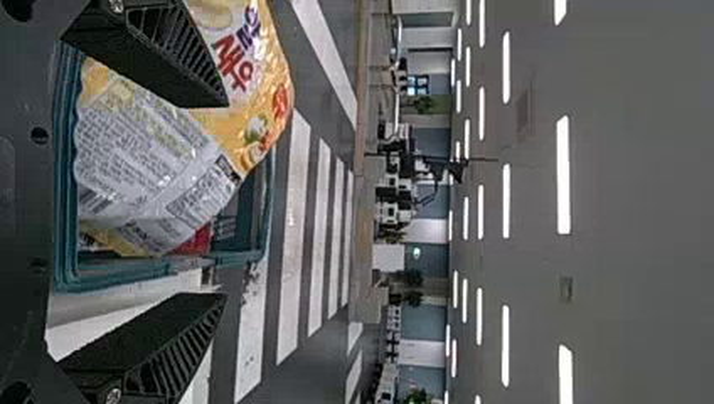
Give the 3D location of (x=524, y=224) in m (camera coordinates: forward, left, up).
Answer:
(5.277, -2.424, -0.355)

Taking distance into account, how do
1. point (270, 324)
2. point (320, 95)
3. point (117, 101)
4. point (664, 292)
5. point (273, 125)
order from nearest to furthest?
1. point (117, 101)
2. point (273, 125)
3. point (664, 292)
4. point (270, 324)
5. point (320, 95)

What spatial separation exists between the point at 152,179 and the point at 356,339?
7.72m

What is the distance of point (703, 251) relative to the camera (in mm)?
2021

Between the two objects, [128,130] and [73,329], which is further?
[73,329]

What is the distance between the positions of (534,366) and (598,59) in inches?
142.28

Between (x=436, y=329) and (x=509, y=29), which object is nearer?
(x=509, y=29)

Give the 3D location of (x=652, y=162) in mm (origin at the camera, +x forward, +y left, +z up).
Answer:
(2474, -2020, 259)

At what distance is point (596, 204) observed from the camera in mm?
3193

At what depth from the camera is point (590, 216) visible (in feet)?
10.82

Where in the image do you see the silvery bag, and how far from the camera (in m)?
[138,155], 0.256 m

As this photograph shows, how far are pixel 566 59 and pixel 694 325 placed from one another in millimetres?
3005

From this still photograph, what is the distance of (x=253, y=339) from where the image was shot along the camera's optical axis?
2.58m

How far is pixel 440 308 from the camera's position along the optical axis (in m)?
13.88

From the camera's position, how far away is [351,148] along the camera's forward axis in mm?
6267

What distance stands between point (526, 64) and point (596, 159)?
9.246 feet

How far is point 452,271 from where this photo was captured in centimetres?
1330.2

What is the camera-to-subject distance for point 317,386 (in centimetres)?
440.4
